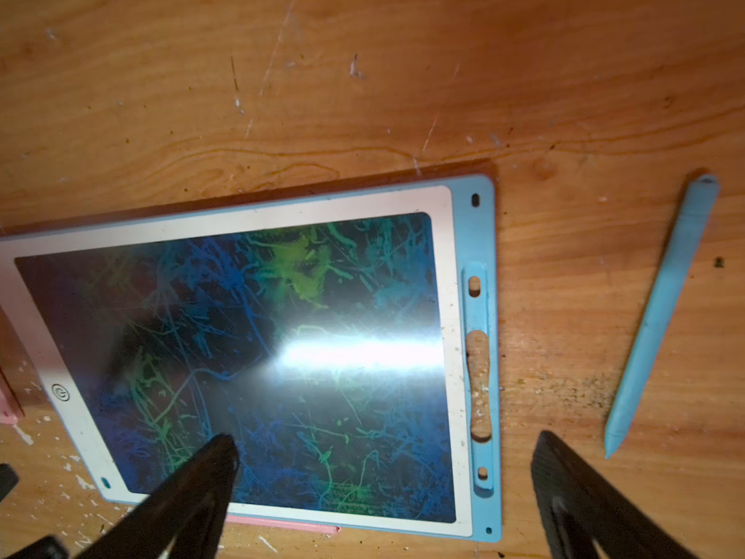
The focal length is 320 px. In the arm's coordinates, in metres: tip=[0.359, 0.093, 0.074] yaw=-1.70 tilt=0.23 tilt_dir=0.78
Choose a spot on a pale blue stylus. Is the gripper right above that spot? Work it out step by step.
Pale blue stylus: at (702, 190)
Where the gripper would land: (410, 346)
Offset right in the picture ≈ 0.099 m
Offset up in the picture ≈ 0.069 m
Picture right, in the arm's axes = (cos(yaw), sin(yaw)) = (cos(-1.70), sin(-1.70)) = (-0.129, -0.992)
Picture up, in the arm's axes = (-sin(yaw), cos(yaw)) = (0.992, -0.129)
Move = offset right × picture right + offset up × picture up = 0.099 × (-0.129, -0.992) + 0.069 × (0.992, -0.129) = (0.056, -0.107) m
Goal = tip + move = (0.359, 0.093) + (0.056, -0.107) = (0.415, -0.014) m
Length of the move = √(0.056² + (-0.107)²) = 0.121 m
Lined up (within 0.02 m)? 0.121 ≥ 0.02, so no
